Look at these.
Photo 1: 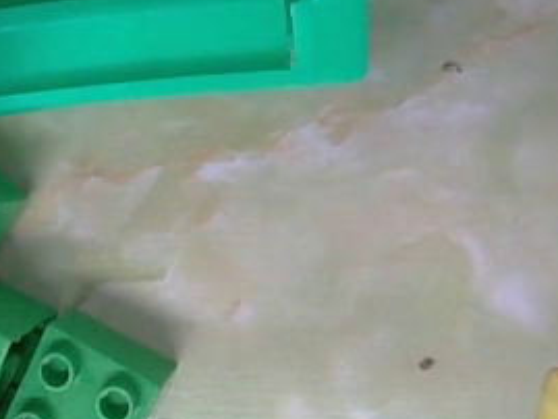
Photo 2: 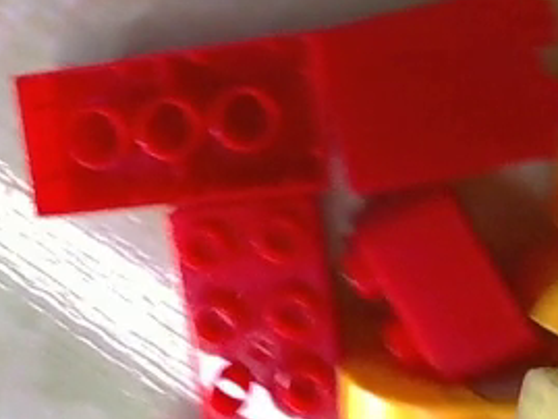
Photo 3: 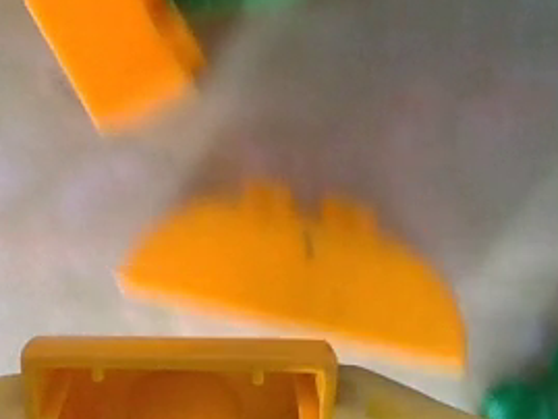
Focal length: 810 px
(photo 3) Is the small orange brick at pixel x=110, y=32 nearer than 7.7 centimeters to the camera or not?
no

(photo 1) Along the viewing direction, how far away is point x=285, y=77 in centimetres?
17.4 centimeters

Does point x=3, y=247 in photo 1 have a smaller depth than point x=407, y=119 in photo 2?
no

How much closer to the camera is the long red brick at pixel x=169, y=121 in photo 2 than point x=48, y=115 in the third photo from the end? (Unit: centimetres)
4.2 centimeters

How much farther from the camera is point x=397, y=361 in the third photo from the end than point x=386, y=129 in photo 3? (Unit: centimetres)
3.0 centimeters

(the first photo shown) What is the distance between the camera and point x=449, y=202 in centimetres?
20.4 centimeters

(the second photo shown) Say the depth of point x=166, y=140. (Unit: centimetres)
16.9 centimeters

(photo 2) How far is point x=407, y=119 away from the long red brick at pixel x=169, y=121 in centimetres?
4.9 centimeters

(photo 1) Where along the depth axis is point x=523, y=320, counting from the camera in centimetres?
20.6 centimeters

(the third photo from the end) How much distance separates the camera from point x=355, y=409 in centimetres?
21.1 centimeters

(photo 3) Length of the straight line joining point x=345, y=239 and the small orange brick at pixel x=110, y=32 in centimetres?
5.7 centimeters

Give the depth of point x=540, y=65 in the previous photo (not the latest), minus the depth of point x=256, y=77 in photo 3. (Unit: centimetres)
-3.0 centimeters

